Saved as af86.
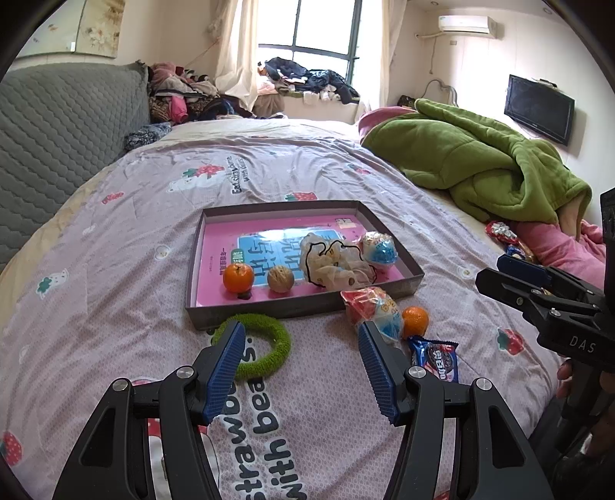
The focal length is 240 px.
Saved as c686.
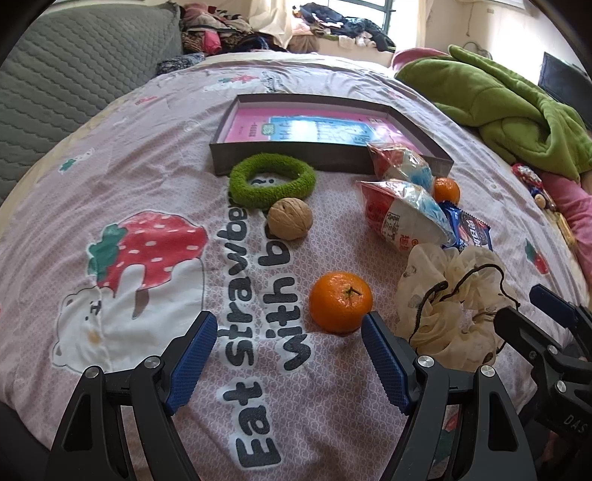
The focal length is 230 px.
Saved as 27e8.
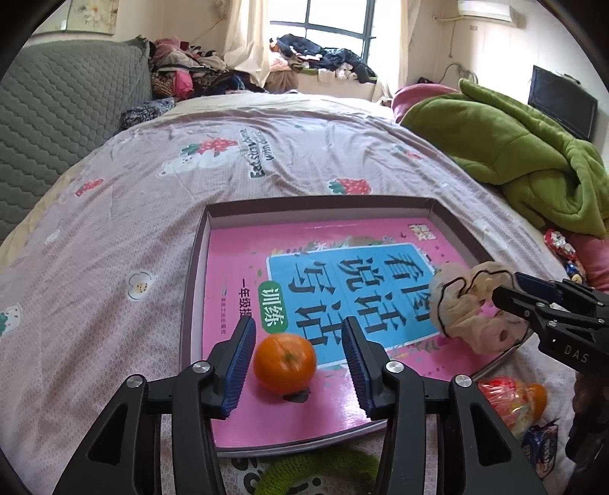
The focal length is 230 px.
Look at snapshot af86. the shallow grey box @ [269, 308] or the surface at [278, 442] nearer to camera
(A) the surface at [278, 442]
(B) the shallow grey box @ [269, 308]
(A)

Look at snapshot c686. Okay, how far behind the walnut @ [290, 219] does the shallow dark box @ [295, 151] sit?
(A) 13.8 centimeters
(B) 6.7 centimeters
(B)

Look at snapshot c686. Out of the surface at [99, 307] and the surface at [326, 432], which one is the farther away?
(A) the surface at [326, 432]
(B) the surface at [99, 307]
(B)

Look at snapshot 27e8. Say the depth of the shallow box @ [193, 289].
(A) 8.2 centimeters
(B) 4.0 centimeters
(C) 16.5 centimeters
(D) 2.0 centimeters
(C)

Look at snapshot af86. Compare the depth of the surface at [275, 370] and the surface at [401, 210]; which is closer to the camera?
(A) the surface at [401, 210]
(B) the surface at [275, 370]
(B)

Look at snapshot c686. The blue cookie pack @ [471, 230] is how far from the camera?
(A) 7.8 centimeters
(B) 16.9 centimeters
(B)

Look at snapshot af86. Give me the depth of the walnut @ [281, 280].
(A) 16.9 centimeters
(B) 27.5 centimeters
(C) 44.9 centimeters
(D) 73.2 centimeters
(B)

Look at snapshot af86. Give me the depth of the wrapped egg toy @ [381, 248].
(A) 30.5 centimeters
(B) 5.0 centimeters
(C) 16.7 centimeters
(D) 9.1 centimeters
(A)

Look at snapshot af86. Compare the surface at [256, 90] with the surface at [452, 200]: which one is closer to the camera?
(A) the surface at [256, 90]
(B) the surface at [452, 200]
(B)

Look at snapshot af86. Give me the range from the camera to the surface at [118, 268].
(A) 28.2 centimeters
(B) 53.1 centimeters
(A)

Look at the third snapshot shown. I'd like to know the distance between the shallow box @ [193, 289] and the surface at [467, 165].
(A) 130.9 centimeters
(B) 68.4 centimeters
(B)

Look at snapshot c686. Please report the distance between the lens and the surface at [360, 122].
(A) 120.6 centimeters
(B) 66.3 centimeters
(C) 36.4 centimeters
(C)

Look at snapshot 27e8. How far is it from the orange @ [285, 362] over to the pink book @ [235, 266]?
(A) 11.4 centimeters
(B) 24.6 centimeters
(A)

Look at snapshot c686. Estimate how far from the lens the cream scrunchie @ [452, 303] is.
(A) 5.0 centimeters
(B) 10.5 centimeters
(B)

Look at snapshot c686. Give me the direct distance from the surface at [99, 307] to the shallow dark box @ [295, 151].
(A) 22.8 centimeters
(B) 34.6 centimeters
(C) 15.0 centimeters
(A)

